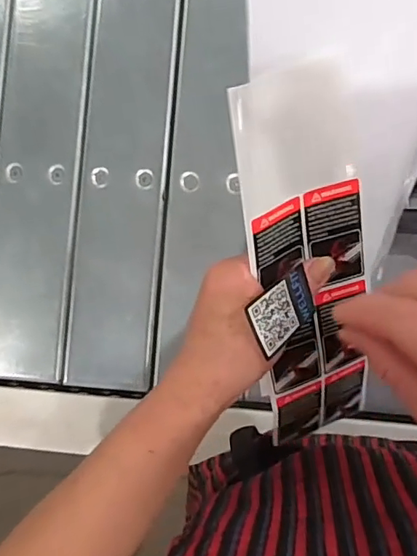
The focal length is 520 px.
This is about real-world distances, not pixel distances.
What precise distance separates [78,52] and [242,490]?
0.50 metres

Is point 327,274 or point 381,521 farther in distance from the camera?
point 327,274

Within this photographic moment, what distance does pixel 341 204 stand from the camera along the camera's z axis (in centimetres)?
29.4

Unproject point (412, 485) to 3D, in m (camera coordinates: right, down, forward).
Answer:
(0.118, 0.119, 0.287)

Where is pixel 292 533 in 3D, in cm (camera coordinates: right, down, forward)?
(4.4, 13.3, 26.7)

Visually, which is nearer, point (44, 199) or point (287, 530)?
point (287, 530)

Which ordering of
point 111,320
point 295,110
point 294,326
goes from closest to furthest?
point 295,110 < point 294,326 < point 111,320

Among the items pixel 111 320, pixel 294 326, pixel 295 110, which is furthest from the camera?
pixel 111 320

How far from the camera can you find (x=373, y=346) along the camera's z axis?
0.22m

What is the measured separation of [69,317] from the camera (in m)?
0.59

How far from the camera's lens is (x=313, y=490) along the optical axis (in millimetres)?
316

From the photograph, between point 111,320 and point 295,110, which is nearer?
point 295,110

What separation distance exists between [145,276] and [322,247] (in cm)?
30.2

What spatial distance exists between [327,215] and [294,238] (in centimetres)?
2.3

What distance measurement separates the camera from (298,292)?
0.29 m

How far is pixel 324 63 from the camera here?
251 millimetres

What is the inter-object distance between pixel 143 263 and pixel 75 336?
112 millimetres

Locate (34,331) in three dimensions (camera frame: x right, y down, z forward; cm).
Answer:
(-18.9, 6.0, 60.2)

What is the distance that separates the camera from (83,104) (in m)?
0.61

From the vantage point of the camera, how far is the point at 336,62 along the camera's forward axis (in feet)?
0.84

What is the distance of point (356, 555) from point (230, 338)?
4.72 inches

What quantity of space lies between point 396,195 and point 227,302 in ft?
0.51

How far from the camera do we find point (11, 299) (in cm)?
61.3
